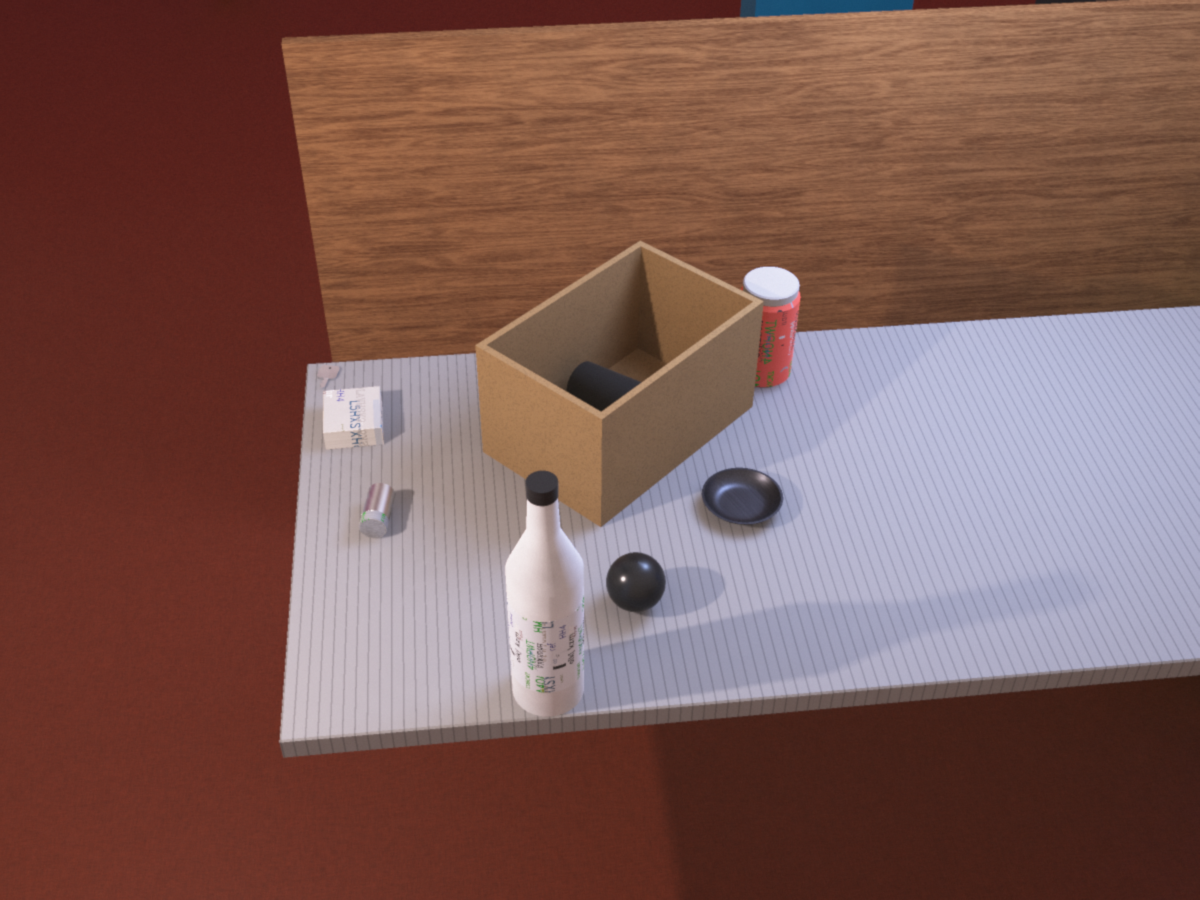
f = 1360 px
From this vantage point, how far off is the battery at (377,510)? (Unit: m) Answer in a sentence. In camera coordinates, the battery at (377,510) has a depth of 1.59 m.
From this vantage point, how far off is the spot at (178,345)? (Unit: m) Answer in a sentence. In camera coordinates, the spot at (178,345) has a depth of 3.02 m.
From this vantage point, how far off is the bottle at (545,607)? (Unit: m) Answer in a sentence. In camera coordinates, the bottle at (545,607) has a depth of 1.30 m.
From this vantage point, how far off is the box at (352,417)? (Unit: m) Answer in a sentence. In camera coordinates, the box at (352,417) has a depth of 1.72 m.
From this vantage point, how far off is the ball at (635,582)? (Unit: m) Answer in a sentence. In camera coordinates, the ball at (635,582) has a depth of 1.48 m.
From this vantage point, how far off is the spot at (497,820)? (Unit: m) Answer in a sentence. In camera coordinates, the spot at (497,820) has a depth of 2.13 m.
